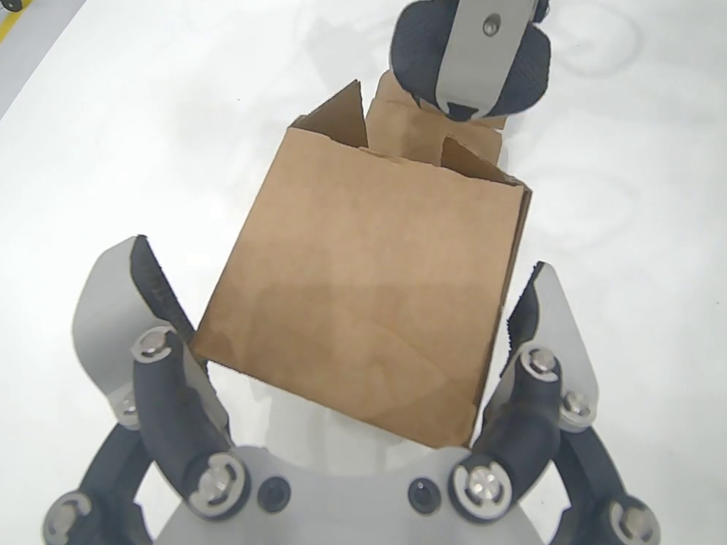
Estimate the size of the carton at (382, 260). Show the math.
Actual span ~ 8.0 cm
Edges: (252, 208), (501, 309)
Apparent span = sqrt((501 - 252)**2 + (309 - 208)**2) = 269 px
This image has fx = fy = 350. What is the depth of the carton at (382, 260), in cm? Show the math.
Distance = focal length * actual span / apparent span = 350 * 8.0 / 269 = 10.4 cm
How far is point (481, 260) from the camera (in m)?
0.100
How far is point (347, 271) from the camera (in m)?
0.102
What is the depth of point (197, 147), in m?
0.221
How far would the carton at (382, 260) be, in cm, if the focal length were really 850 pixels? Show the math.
Distance = focal length * actual span / apparent span = 850 * 8.0 / 269 = 25.3 cm
